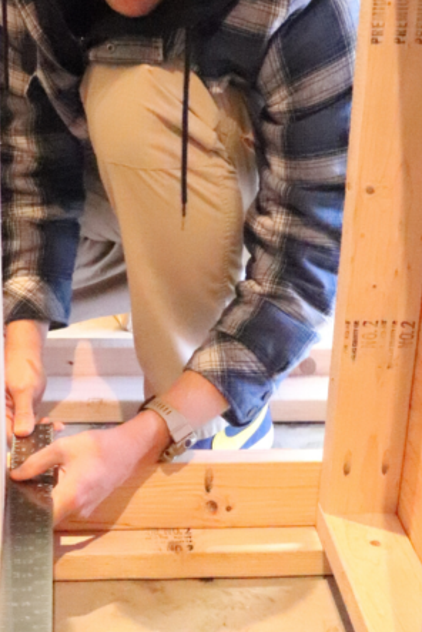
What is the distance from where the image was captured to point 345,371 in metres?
1.40

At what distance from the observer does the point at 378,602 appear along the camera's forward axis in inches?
50.1

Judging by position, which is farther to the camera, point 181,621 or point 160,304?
point 160,304

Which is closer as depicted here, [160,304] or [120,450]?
[120,450]

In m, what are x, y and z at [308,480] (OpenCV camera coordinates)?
(0.13, 0.21, 1.48)

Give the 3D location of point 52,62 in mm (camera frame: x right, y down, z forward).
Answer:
(-211, -335, 1531)

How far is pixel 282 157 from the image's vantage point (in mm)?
1468

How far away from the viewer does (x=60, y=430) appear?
1602 millimetres

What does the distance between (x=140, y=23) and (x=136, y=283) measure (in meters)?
0.37

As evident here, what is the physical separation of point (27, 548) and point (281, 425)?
787 millimetres

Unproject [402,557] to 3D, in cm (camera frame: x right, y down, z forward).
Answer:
(23, 29, 138)

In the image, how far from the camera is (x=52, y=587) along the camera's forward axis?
1225 millimetres

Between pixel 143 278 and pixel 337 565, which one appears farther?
pixel 143 278

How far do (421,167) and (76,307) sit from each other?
0.77 meters

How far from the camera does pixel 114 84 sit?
4.99 feet

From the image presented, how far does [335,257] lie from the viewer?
58.3 inches

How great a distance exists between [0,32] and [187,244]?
0.38m

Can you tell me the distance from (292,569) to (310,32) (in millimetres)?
670

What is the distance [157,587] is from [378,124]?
2.04 ft

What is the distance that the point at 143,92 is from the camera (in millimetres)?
1510

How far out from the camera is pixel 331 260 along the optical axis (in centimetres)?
148
